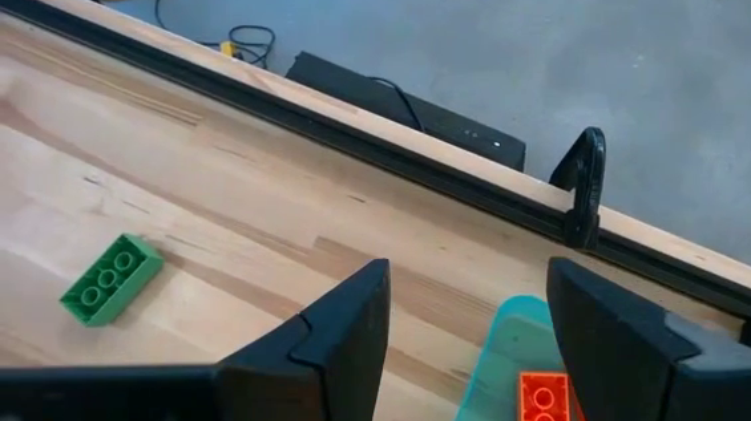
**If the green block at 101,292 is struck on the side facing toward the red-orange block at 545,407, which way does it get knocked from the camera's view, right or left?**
left

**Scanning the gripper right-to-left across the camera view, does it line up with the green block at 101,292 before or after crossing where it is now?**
after

